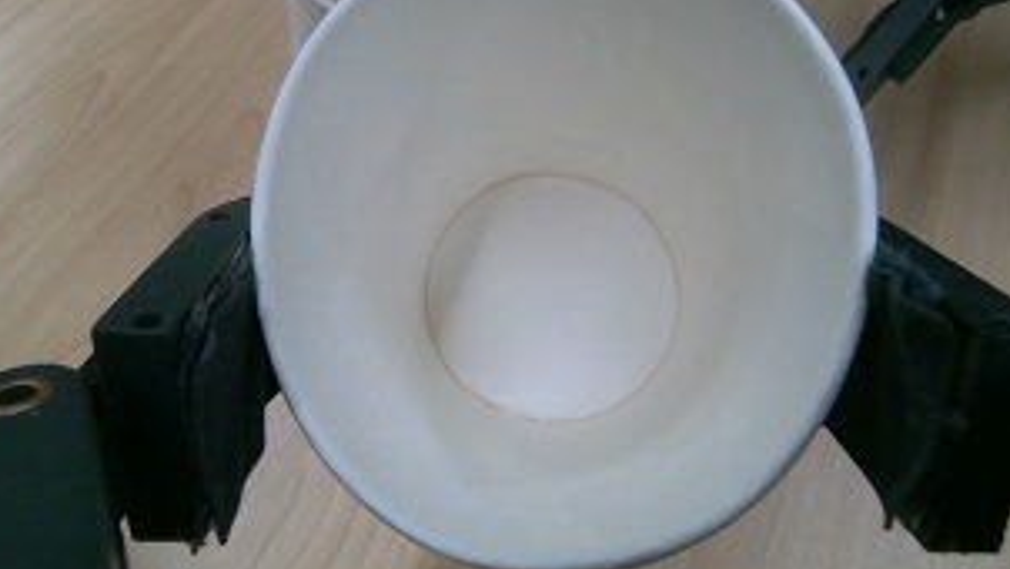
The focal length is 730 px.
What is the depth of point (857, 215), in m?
0.08
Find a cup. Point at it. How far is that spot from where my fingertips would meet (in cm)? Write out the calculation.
Where the fingertips would meet: at (523, 272), depth ≈ 11.2 cm
Cup: at (560, 165), depth ≈ 13.3 cm
Ahead = object depth - fingertip depth = 13.3 - 11.2 = 2.1 cm
Right of the fingertips ≈ 0.9 cm
Down from the fingertips ≈ -1.8 cm
Total distance = √(ahead² + right² + down²) = √(2.1² + 0.9² + (-1.8)²) = 2.9 cm
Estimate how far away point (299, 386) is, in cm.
8.4
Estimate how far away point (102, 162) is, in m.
0.27
